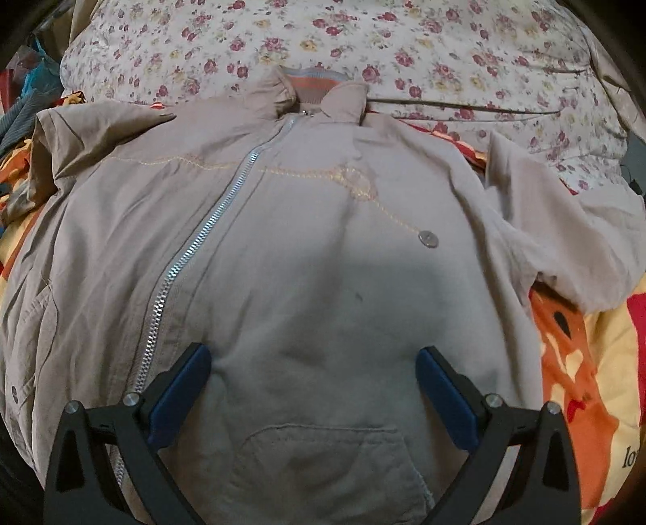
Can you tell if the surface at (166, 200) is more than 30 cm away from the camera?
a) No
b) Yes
a)
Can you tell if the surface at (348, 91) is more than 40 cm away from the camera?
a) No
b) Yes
a)
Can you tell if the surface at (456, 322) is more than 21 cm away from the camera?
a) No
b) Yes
a)
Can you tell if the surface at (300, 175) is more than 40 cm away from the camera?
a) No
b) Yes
a)
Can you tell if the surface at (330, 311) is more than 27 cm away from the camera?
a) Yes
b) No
b)
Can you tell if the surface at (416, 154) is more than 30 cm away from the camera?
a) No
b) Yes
a)
